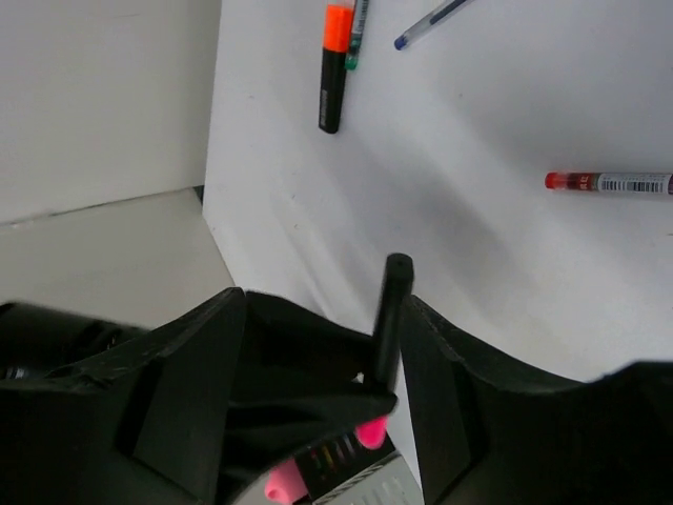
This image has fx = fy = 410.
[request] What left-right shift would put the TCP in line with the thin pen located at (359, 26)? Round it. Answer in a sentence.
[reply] Taken left-right from the claw, the thin pen located at (359, 26) is located 0.02 m right.
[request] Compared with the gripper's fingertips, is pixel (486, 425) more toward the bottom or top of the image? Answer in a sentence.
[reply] Pixel (486, 425) is nearer the bottom of the image than the gripper's fingertips.
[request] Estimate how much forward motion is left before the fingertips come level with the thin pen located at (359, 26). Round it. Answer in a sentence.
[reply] Only counting the approach direction, the thin pen located at (359, 26) is forward of the fingertip plane by 0.27 m.
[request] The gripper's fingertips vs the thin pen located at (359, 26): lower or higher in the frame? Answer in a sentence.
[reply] The gripper's fingertips are lower in the frame.
